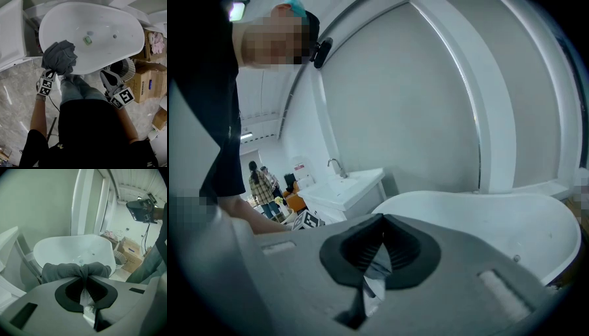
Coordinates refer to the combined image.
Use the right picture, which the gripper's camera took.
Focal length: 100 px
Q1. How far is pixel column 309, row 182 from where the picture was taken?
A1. About 179.3cm.

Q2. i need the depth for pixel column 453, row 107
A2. About 60.3cm.

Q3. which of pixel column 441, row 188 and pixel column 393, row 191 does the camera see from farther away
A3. Pixel column 393, row 191.

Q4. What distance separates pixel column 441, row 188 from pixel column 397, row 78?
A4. About 109.0cm.

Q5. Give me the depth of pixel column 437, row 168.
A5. About 81.0cm.

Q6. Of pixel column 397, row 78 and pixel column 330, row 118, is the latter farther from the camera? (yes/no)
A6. Yes.

